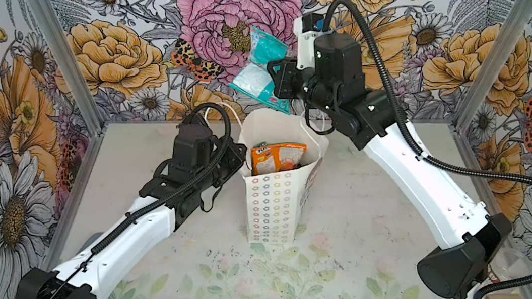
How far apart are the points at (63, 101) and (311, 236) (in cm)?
79.0
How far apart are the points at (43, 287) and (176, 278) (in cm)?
49.8
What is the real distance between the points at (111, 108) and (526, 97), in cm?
119.3
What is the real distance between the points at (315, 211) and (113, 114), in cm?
73.3
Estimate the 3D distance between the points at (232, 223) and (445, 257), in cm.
59.2
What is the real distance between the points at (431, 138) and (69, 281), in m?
1.108
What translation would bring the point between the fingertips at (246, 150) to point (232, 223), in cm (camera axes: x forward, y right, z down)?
16.1, -4.3, 18.8
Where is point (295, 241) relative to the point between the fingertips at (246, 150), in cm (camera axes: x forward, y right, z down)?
12.7, 11.9, 22.8
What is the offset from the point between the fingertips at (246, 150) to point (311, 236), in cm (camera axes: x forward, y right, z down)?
13.9, 16.0, 21.6
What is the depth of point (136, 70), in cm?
112.7
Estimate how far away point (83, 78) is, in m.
1.136
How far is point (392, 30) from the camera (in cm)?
102.5
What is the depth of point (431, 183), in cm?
51.5
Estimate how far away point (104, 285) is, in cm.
46.4
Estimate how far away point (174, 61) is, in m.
1.103
